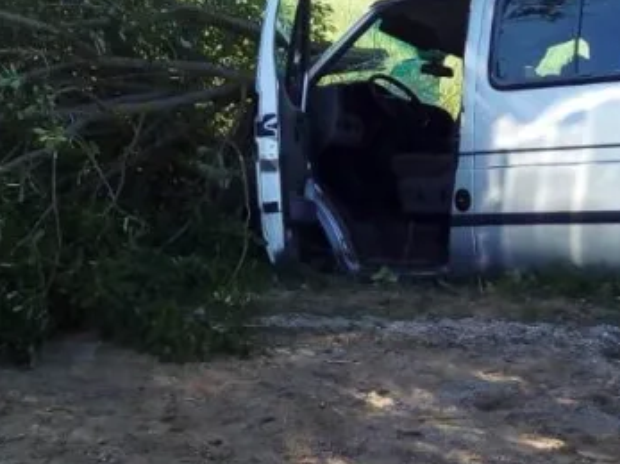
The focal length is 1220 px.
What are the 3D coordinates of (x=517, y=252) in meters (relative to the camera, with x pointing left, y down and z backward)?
(-1.11, 0.11, -6.51)

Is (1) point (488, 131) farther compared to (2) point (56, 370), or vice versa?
(1) point (488, 131)

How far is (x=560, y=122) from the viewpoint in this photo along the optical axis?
6.30 meters

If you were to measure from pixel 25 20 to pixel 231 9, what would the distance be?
1.57m

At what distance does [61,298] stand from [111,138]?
1405 mm

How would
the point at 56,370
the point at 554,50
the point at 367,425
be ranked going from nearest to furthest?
the point at 367,425 < the point at 56,370 < the point at 554,50

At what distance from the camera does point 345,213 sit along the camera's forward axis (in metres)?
7.06

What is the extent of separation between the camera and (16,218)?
18.8 ft

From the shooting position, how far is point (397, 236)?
7.30 m

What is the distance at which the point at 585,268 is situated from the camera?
6316 millimetres

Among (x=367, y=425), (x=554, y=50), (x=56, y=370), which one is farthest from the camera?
(x=554, y=50)

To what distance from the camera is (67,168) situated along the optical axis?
6256mm

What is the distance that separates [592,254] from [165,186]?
2.50 meters

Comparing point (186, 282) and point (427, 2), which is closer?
point (186, 282)

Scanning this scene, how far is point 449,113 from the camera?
25.2ft

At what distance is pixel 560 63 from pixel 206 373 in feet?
8.48

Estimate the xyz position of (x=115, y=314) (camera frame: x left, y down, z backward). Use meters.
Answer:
(0.88, 0.38, -5.62)

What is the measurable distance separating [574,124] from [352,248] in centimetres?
144

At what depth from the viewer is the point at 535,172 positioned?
639 cm

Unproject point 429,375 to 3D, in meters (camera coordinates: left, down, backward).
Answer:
(-0.49, 0.59, -5.00)

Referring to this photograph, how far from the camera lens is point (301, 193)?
6.62 metres

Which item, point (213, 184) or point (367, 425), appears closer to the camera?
point (367, 425)

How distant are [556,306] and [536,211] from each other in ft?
2.18
